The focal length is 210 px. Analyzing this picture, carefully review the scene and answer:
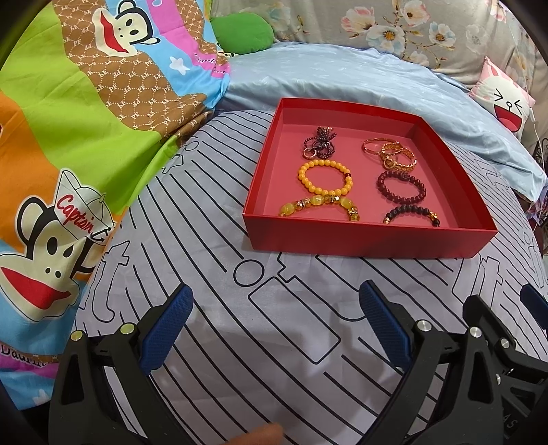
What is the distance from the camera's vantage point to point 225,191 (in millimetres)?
231

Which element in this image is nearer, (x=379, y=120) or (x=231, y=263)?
(x=231, y=263)

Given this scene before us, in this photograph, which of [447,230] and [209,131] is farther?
[209,131]

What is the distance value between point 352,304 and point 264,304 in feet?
0.226

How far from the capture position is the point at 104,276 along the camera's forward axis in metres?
0.168

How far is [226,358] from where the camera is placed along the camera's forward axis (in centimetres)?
12.9

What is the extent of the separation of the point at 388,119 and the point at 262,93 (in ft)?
0.908

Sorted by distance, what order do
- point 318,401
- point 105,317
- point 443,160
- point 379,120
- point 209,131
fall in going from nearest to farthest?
point 318,401, point 105,317, point 443,160, point 379,120, point 209,131

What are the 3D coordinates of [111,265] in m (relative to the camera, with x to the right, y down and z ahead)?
(-0.176, 0.047, 0.176)

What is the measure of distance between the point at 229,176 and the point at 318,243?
0.142 m

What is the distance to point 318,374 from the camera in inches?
4.68

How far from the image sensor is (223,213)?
21.2 cm

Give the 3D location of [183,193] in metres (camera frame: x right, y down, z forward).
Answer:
(-0.108, -0.035, 0.234)

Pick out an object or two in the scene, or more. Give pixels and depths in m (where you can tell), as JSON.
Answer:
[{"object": "chunky yellow stone bracelet", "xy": [319, 201]}, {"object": "shallow red tray", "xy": [370, 240], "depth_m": 0.147}, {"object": "dark red bead bracelet", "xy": [402, 187]}, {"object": "yellow bead bracelet", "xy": [325, 178]}, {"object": "black bead bracelet", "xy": [411, 214]}]

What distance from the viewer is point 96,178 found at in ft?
0.688

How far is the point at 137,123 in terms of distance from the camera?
0.284 m

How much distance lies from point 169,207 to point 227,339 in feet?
0.520

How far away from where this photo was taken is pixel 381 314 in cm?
7.9
